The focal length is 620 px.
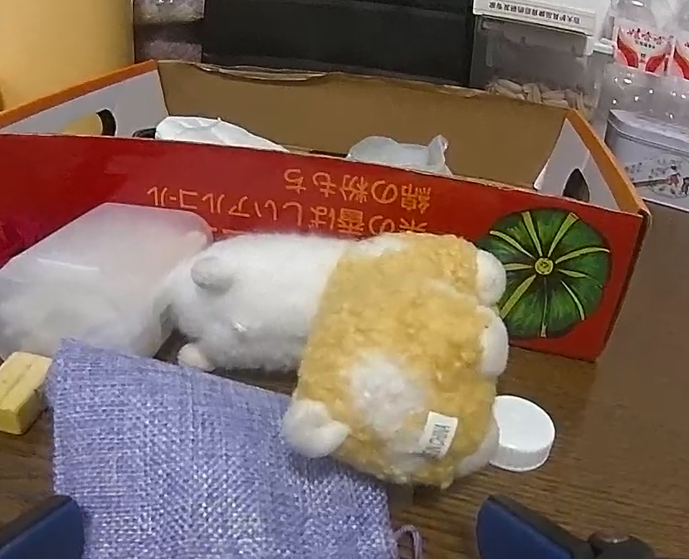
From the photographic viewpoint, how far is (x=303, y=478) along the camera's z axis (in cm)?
16.0

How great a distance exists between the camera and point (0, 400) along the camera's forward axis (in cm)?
18.3

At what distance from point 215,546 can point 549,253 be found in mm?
168

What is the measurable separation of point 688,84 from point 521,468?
493 mm

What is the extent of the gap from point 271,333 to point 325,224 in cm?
6.7

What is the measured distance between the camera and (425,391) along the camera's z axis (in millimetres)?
146

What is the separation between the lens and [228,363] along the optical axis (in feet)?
0.702

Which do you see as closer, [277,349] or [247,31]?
[277,349]

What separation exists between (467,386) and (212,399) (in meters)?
0.073

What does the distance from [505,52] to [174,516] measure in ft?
1.553

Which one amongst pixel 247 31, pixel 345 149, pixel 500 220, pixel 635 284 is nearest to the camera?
pixel 500 220

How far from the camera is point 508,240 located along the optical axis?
0.239 m

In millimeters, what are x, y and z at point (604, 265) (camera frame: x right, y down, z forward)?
(105, -7, 234)

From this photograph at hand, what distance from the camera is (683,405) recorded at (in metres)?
0.236

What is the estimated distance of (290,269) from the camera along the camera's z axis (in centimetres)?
20.8

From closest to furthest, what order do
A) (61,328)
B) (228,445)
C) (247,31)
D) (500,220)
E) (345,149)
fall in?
1. (228,445)
2. (61,328)
3. (500,220)
4. (345,149)
5. (247,31)

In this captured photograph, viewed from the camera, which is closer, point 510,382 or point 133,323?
point 133,323

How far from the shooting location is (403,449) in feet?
0.480

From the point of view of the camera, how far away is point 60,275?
0.205 m

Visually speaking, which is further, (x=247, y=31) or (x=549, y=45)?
(x=247, y=31)

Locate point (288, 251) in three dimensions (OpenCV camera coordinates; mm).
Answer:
(-19, -10, 215)

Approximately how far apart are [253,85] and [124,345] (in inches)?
12.37

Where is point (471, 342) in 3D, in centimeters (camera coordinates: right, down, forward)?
(3.2, 1.5, 15.3)
